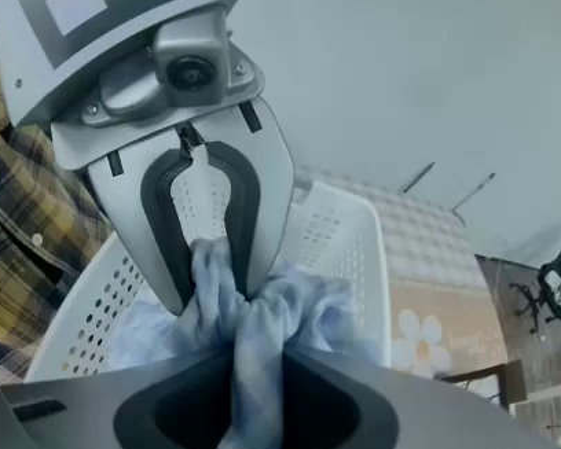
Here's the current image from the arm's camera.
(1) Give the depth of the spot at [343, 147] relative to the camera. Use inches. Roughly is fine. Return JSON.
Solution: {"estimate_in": 42}
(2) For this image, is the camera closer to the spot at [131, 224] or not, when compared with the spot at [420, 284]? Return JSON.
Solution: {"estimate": true}
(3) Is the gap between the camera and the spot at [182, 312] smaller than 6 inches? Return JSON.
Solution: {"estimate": true}
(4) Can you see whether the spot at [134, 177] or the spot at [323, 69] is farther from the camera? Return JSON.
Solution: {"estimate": "spot at [323, 69]"}
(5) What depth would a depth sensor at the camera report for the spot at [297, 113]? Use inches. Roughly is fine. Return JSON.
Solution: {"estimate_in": 37}
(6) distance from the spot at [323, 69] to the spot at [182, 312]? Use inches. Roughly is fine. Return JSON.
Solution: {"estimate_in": 40}
